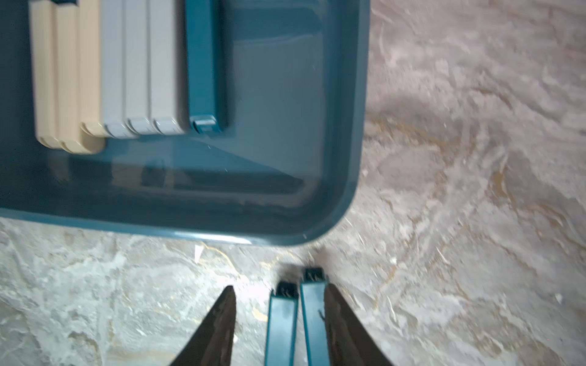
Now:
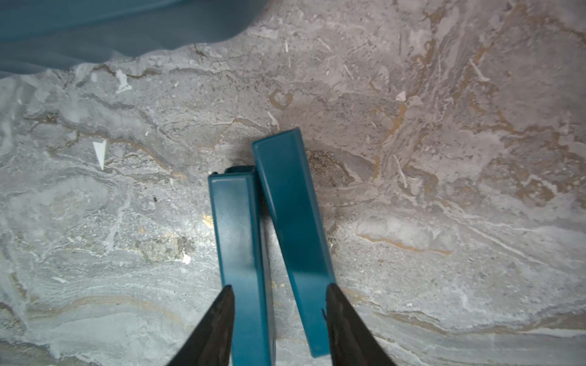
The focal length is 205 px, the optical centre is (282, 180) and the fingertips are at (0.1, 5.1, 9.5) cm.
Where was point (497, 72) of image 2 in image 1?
[455, 260]
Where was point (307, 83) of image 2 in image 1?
[335, 240]
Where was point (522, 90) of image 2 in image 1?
[472, 274]
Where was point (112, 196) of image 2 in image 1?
[196, 281]
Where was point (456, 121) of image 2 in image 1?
[429, 284]
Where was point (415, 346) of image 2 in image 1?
out of view
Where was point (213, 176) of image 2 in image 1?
[274, 296]
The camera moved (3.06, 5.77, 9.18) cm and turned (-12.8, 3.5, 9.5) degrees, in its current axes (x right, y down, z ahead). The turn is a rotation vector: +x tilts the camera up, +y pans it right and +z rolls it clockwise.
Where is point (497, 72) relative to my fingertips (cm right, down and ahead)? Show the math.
Match in image 1: (455, 260)
Lens distortion: small, but non-square pixels can throw off triangulation
Depth: about 12.1 cm
Right of the camera: about 12.8 cm
Down from the camera: about -5.9 cm
Offset = (right, down, depth) - fingertips = (12.8, -5.9, 12.1) - (0.1, 5.1, 9.5) = (12.7, -11.0, 2.6) cm
Between the fingers? no
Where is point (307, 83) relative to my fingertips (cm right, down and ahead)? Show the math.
Match in image 1: (335, 240)
Lens distortion: small, but non-square pixels can throw off triangulation
Depth: about 12.8 cm
Right of the camera: about 1.6 cm
Down from the camera: about -5.7 cm
Offset = (right, down, depth) - fingertips = (1.6, -5.7, 12.8) - (0.1, 5.1, 9.5) = (1.5, -10.8, 3.3) cm
Between the fingers? no
